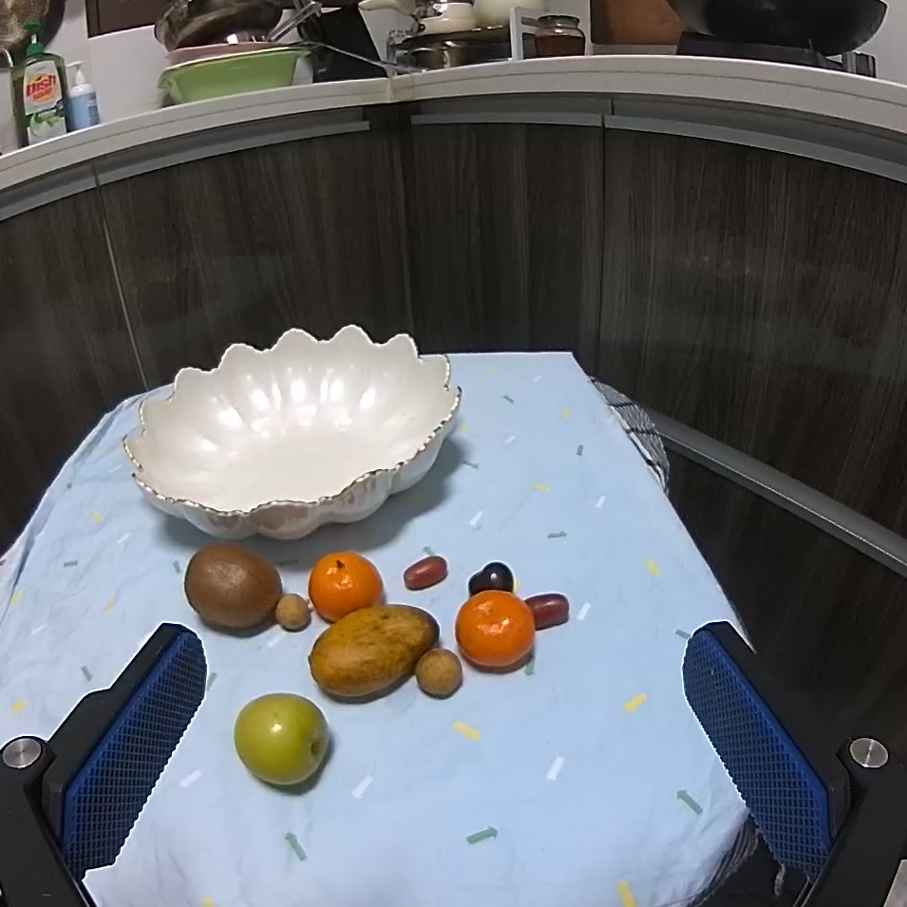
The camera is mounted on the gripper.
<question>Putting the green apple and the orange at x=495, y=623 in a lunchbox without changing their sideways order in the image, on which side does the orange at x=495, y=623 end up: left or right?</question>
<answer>right</answer>
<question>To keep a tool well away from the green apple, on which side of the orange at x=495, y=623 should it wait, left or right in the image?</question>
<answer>right</answer>
